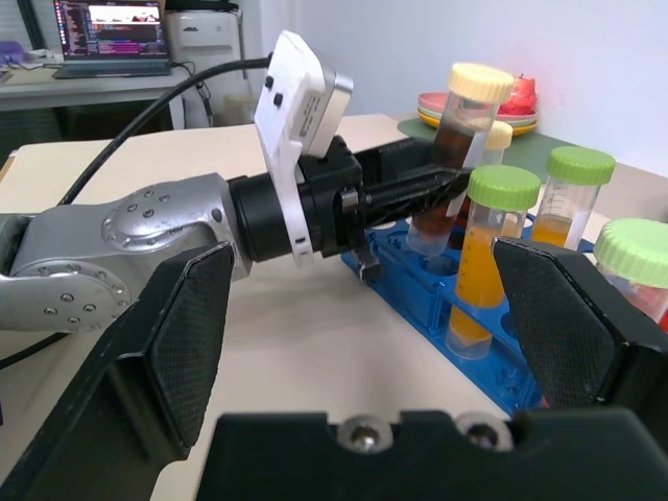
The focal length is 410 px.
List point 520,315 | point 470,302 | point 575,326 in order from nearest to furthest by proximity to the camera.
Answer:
point 575,326 → point 520,315 → point 470,302

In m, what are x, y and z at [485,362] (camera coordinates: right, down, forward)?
(0.093, 0.067, 0.246)

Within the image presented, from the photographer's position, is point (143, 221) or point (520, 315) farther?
point (143, 221)

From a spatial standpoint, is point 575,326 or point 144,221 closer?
point 575,326

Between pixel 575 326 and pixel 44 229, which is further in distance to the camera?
pixel 44 229

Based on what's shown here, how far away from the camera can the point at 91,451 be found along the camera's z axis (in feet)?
0.18

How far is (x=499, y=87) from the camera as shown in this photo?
0.683 ft

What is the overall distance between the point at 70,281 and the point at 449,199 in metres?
0.20

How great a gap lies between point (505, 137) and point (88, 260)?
0.26 m

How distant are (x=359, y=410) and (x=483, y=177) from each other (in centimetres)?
13.8

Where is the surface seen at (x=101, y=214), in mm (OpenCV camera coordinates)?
(-113, -18, 202)

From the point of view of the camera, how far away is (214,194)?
0.20m

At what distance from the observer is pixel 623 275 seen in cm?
15.7

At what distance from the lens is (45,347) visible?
0.26m

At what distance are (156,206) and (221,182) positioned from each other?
0.110 feet

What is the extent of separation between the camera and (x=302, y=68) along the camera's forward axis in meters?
0.17

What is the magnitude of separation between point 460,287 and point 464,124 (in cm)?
9.1

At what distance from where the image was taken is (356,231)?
0.721 ft

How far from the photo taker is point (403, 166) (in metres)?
0.25

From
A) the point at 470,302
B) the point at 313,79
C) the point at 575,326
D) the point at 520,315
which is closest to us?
the point at 575,326

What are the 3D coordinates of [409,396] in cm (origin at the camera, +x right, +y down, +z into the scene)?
(4.5, 8.3, 23.5)

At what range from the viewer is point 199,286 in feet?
0.27

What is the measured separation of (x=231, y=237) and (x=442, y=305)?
140mm
